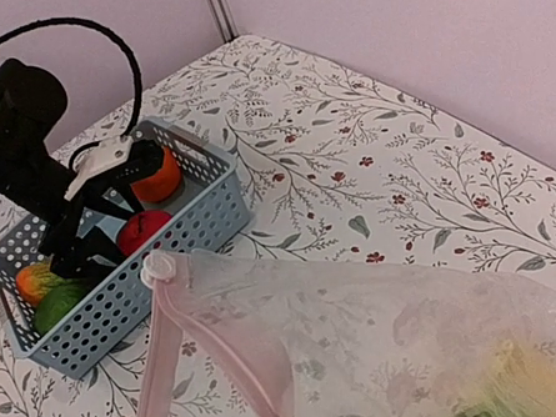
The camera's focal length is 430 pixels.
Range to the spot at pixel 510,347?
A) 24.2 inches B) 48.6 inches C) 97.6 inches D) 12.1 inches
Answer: D) 12.1 inches
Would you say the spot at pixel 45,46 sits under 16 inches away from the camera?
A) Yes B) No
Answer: B) No
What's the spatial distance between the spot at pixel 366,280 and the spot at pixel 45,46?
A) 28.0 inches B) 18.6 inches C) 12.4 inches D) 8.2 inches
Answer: A) 28.0 inches
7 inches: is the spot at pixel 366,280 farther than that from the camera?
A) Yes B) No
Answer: A) Yes
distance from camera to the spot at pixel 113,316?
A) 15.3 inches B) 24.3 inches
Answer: A) 15.3 inches
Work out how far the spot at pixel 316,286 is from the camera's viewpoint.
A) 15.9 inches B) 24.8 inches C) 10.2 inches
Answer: A) 15.9 inches
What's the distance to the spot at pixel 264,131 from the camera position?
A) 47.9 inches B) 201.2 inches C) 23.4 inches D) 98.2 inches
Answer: C) 23.4 inches
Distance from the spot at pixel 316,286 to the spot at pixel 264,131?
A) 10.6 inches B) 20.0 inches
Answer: A) 10.6 inches
